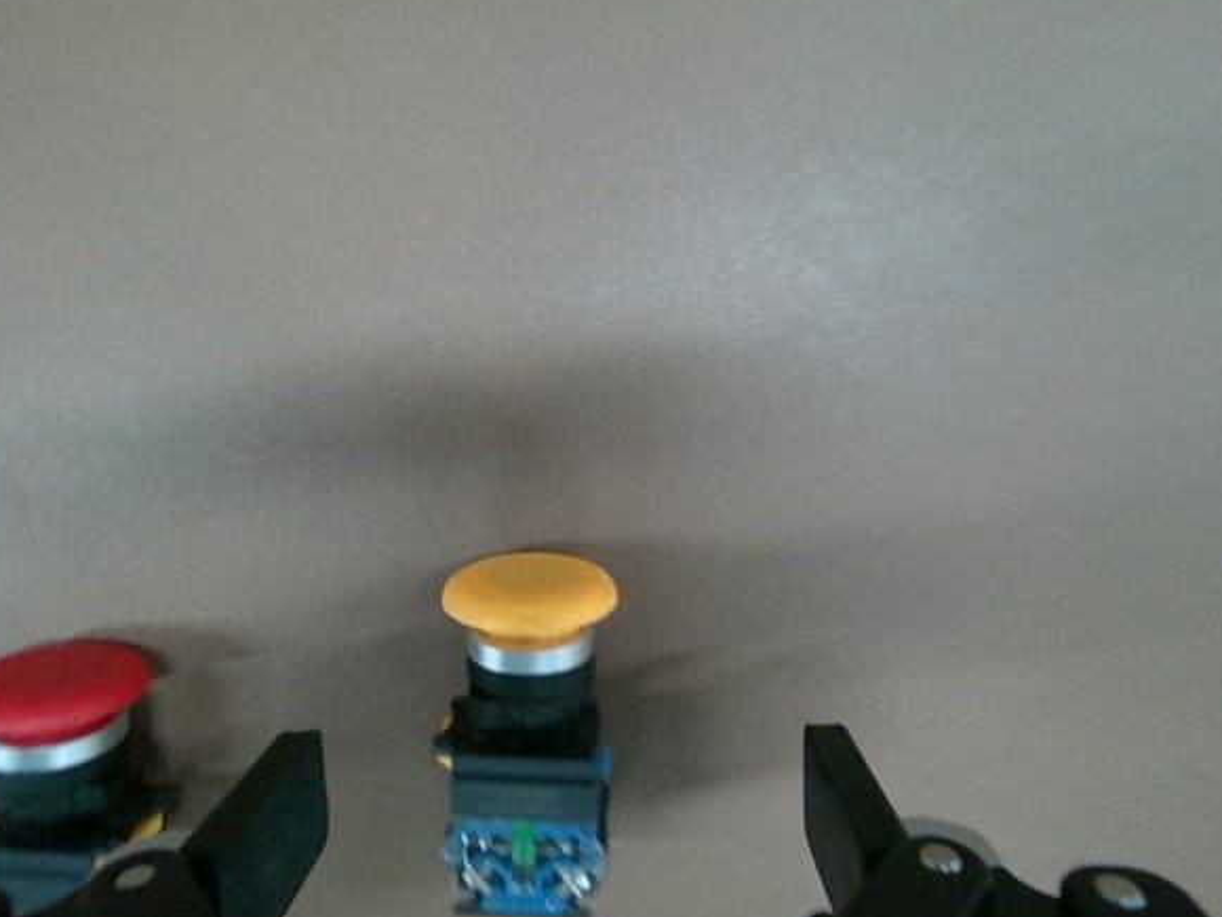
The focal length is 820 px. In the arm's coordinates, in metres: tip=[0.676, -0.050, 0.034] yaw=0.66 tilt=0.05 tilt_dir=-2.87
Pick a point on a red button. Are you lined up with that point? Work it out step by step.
Red button: pixel (49, 749)
Going straight down, the gripper lands at: (574, 697)
Gap right in the image ≈ -0.121 m
Gap up in the image ≈ -0.011 m
Image right, in the arm's axes = (cos(yaw), sin(yaw)) = (cos(0.66), sin(0.66)) = (0.790, 0.613)
Image up, in the arm's axes = (-sin(yaw), cos(yaw)) = (-0.613, 0.790)
Move = gap right × image right + gap up × image up = -0.121 × (0.790, 0.613) + (-0.011) × (-0.613, 0.790) = (-0.089, -0.083) m
Goal = tip + move = (0.676, -0.050) + (-0.089, -0.083) = (0.587, -0.133) m
Length of the move = √((-0.089)² + (-0.083)²) = 0.122 m
Lined up (within 0.02 m)? 0.122 ≥ 0.02, so no
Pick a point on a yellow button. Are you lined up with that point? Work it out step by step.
Yellow button: pixel (527, 730)
Going straight down, the gripper lands at: (574, 697)
Gap right in the image ≈ -0.011 m
Gap up in the image ≈ -0.008 m
Image right, in the arm's axes = (cos(yaw), sin(yaw)) = (cos(0.66), sin(0.66)) = (0.790, 0.613)
Image up, in the arm's axes = (-sin(yaw), cos(yaw)) = (-0.613, 0.790)
Move = gap right × image right + gap up × image up = -0.011 × (0.790, 0.613) + (-0.008) × (-0.613, 0.790) = (-0.004, -0.013) m
Goal = tip + move = (0.676, -0.050) + (-0.004, -0.013) = (0.672, -0.063) m
Length of the move = √((-0.004)² + (-0.013)²) = 0.014 m
Lined up (within 0.02 m)? 0.014 < 0.02, so yes
